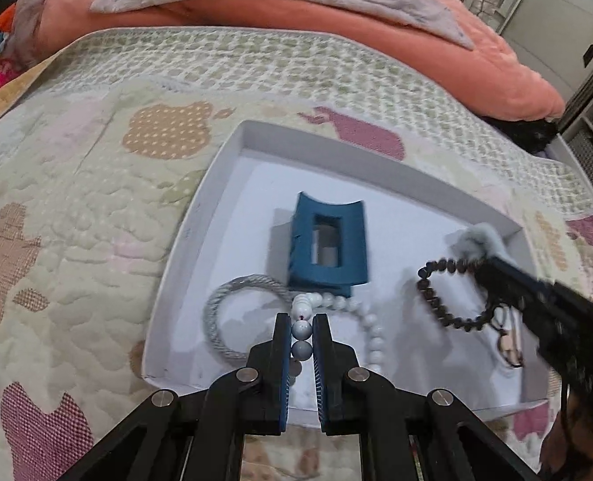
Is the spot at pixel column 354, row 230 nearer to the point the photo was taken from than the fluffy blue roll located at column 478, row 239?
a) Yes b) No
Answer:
a
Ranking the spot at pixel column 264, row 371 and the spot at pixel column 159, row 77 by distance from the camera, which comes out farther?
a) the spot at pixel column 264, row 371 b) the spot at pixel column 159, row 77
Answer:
b
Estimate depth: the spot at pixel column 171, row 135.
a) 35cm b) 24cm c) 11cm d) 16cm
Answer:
b
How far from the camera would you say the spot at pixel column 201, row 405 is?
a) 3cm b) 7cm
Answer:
b
